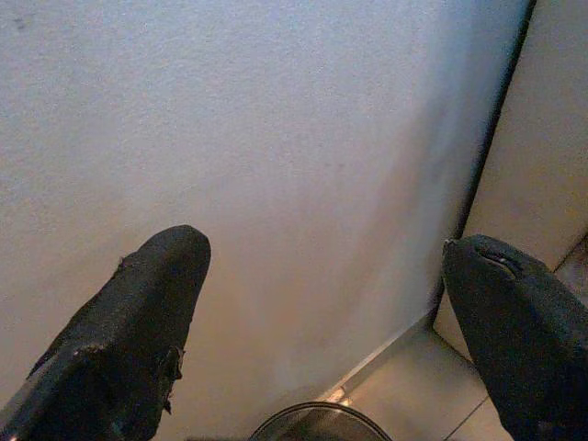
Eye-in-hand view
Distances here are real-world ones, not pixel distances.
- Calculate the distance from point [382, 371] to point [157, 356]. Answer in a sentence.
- The real-world distance between point [382, 371] and point [157, 356] is approximately 86.5 centimeters.
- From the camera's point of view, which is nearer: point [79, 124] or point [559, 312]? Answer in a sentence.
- Comparing how far point [79, 124] and point [559, 312] are from the camera, the nearer is point [559, 312].
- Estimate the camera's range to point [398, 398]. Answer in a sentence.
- From the lens, point [398, 398] is about 81.7 centimeters away.
